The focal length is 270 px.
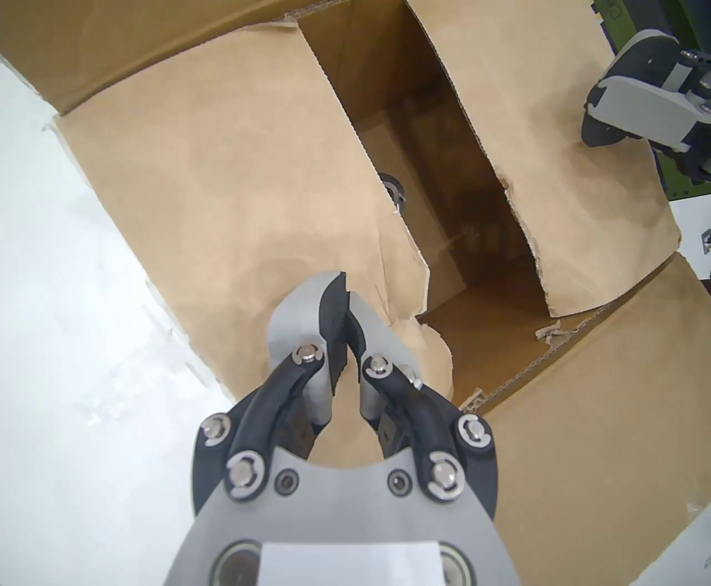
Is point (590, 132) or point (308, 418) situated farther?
point (590, 132)

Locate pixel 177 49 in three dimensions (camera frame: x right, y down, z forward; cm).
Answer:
(-7.6, -11.2, 11.0)

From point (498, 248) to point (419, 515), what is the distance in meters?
0.316

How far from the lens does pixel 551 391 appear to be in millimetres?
145

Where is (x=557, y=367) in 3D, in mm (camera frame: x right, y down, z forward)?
(123, 42, 149)

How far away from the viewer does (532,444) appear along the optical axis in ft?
0.453

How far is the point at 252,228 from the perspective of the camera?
0.120 m

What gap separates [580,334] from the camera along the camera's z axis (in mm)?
157

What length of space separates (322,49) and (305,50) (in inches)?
1.91

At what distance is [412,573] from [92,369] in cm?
33.9

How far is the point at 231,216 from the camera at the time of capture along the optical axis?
118 millimetres

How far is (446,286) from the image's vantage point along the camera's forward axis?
29.4 cm

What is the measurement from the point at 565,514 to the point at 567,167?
194 millimetres

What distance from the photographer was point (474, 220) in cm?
30.0

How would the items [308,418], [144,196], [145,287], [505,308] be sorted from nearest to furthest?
[308,418], [144,196], [505,308], [145,287]

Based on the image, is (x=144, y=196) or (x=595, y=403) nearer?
(x=144, y=196)

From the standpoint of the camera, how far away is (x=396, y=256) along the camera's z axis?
0.445ft

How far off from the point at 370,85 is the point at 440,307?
0.219 m

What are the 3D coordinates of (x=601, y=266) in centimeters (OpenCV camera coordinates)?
(16.1, -1.8, 15.8)

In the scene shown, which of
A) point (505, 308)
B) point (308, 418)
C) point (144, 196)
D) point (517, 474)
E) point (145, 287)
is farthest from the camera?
point (145, 287)

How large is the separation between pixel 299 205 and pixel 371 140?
0.202 metres

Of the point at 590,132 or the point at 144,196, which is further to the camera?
the point at 590,132

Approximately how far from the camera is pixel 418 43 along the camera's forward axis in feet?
0.636
